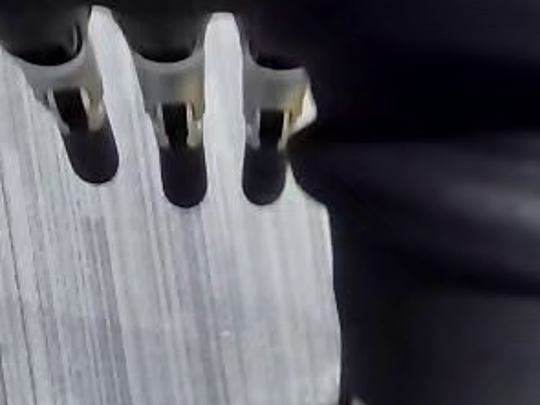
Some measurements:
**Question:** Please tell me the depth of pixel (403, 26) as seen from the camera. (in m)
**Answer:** Around 0.049 m.

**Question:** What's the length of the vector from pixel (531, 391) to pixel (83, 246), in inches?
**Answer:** Around 21.7 in.

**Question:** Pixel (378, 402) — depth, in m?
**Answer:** Around 0.077 m.

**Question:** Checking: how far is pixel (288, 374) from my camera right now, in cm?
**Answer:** Around 64.7 cm.

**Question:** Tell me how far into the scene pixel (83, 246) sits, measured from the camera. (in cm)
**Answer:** Around 56.9 cm.

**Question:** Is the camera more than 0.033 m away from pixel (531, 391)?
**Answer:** Yes.

